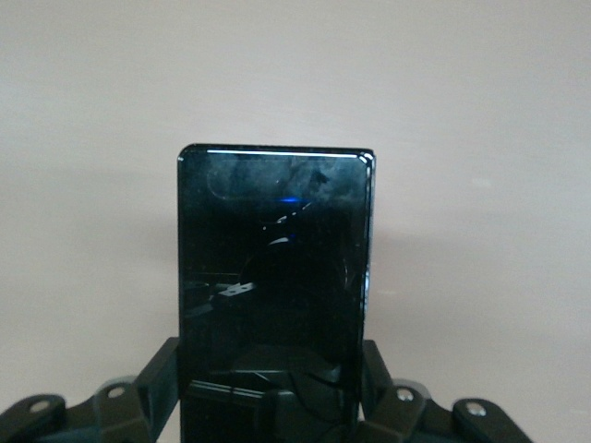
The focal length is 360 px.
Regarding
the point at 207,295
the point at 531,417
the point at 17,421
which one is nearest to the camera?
the point at 17,421

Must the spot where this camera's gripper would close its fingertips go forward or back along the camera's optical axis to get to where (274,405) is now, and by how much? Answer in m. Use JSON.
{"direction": "back", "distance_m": 0.027}

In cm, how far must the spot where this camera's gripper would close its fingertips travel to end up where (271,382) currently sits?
2.9

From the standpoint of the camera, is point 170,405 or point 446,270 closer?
point 170,405

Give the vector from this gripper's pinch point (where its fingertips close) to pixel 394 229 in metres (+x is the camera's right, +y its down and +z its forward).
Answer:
(0.077, -0.055, 0.079)

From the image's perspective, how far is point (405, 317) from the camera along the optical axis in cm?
24.8

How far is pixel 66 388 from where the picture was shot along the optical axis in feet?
0.84

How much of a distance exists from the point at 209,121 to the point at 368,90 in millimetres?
108

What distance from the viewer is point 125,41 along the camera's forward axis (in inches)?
9.20

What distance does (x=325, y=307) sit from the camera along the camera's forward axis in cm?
13.1

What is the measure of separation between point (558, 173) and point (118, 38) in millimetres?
307

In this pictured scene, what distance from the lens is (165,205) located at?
24.4 centimetres

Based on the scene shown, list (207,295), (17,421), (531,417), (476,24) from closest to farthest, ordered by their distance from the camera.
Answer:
(17,421) < (207,295) < (476,24) < (531,417)

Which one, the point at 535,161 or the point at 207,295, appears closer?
the point at 207,295

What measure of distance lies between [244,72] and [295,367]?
0.19m

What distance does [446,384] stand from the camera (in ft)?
0.83

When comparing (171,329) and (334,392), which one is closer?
(334,392)

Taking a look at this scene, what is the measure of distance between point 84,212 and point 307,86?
17.5cm

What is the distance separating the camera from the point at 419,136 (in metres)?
0.24

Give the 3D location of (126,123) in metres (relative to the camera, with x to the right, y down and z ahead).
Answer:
(-0.115, -0.067, 0.239)

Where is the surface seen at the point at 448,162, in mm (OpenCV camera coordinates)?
(101, -40, 238)

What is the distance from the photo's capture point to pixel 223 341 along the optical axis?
0.13 meters

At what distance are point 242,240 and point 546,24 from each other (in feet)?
0.81

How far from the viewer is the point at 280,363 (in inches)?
5.27

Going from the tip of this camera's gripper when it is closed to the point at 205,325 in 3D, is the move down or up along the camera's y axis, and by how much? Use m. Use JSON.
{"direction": "up", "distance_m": 0.022}

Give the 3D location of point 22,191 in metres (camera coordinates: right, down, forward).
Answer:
(-0.190, -0.022, 0.244)

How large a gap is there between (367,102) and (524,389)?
23.1cm
